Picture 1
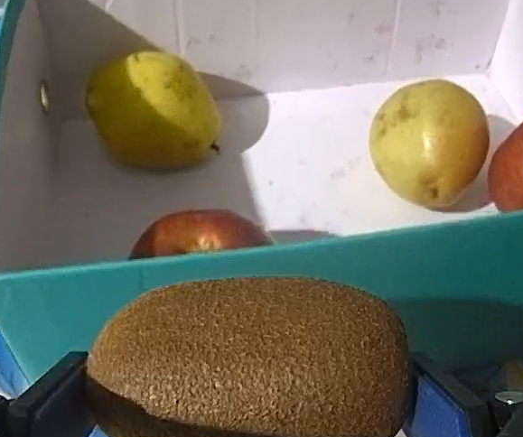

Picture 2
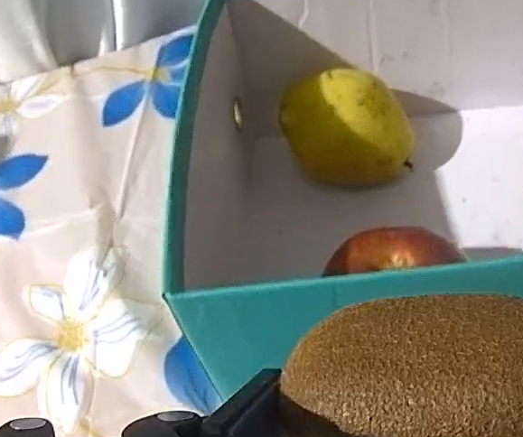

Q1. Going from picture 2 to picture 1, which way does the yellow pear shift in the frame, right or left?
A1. left

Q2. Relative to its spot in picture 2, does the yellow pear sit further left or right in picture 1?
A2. left

